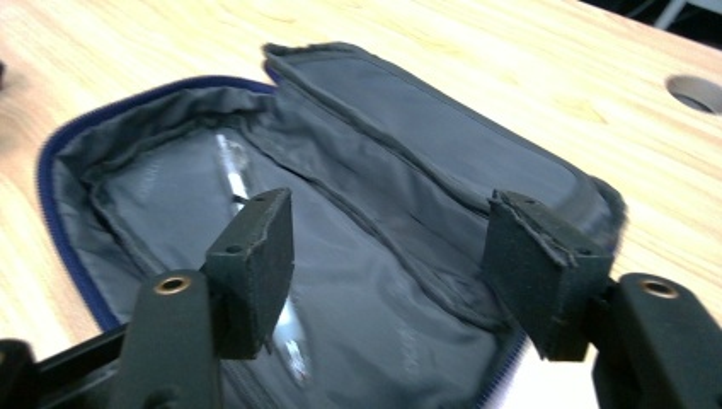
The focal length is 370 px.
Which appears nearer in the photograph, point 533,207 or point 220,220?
point 533,207

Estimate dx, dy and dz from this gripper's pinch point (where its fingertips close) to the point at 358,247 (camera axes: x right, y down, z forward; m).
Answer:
(-0.010, 0.015, 0.068)

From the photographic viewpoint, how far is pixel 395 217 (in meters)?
0.188

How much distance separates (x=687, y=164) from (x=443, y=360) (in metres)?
0.219

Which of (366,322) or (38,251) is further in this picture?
(38,251)

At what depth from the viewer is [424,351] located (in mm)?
153

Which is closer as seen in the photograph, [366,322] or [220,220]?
[366,322]

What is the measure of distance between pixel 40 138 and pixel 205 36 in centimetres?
14.2

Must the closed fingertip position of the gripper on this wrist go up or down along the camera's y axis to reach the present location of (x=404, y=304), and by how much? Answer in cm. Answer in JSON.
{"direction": "down", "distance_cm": 3.8}

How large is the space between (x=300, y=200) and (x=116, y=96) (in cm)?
16.7

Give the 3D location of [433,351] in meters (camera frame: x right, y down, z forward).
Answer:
(0.030, 0.061, 0.153)

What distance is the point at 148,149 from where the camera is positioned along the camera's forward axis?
0.690 ft

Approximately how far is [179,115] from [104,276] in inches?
4.35

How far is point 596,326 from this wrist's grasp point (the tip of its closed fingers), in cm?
5.8

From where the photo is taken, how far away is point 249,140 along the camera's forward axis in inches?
8.78

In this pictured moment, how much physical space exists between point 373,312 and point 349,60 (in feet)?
0.583

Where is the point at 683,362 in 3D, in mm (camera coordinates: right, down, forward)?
(45, 22, 51)

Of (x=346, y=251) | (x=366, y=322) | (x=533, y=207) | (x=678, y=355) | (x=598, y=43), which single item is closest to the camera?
(x=678, y=355)

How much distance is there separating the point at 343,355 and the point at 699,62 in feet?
1.263

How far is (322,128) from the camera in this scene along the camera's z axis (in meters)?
0.202

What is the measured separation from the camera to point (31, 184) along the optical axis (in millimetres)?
208

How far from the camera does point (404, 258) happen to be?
0.177 m

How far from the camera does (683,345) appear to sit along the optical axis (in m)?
0.054

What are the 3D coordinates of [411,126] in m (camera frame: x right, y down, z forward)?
(0.028, -0.042, 0.201)

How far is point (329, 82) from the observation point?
0.223 meters

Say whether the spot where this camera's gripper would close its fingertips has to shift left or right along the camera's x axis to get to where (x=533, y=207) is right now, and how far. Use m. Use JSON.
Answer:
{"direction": "right", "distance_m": 0.034}

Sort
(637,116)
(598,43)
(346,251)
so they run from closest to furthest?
(346,251), (637,116), (598,43)
